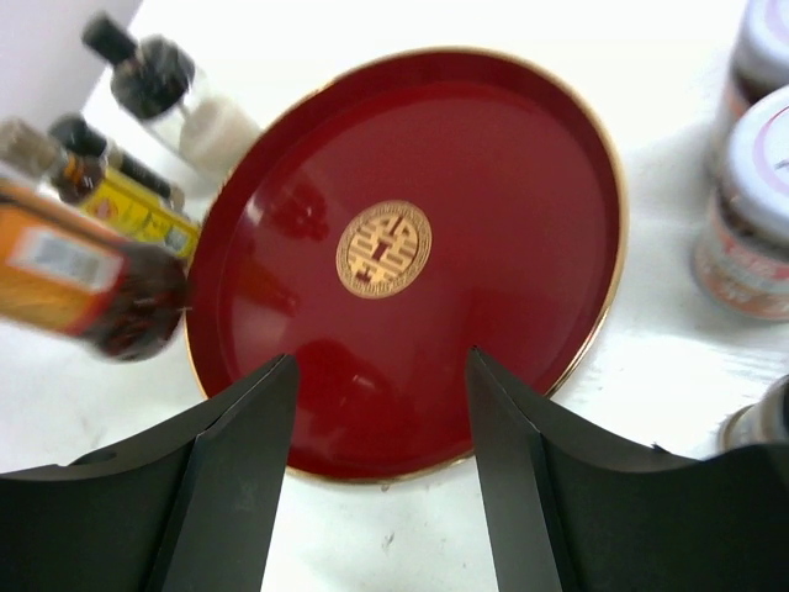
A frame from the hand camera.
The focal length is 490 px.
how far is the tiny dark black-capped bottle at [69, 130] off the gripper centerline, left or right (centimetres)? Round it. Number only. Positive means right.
-23
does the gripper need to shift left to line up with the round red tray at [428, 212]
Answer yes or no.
no
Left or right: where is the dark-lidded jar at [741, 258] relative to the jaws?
right
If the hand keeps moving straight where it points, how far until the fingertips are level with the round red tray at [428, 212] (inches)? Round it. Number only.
7
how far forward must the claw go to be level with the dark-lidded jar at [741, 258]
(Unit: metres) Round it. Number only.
0.05
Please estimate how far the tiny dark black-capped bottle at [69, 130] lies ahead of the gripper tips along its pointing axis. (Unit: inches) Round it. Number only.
10
